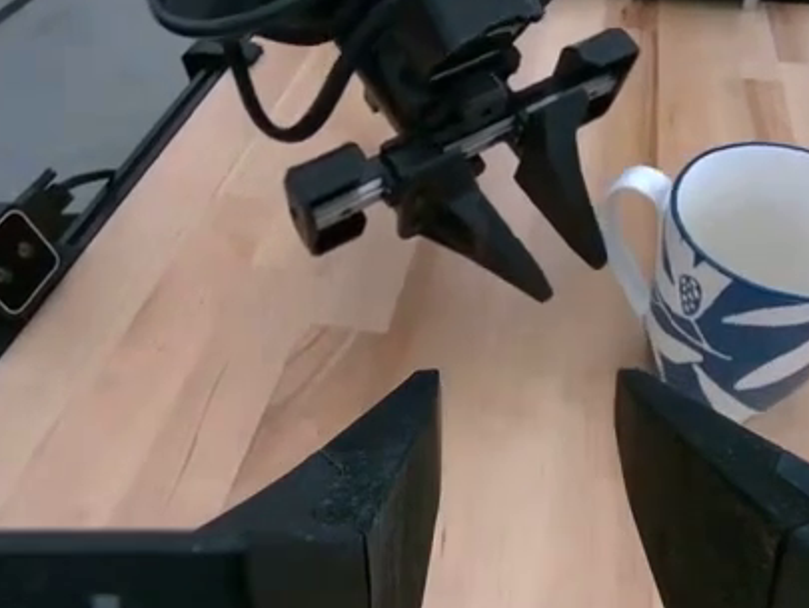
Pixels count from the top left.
Query: pointing line of jaws within 5 centimetres of the mug at column 784, row 239
Reply YES or NO.
Result: NO
Query: How far does the hand have to reach forward to get level with the mug at column 784, row 239? [cm] Tell me briefly.
Result: Around 15.5 centimetres forward.
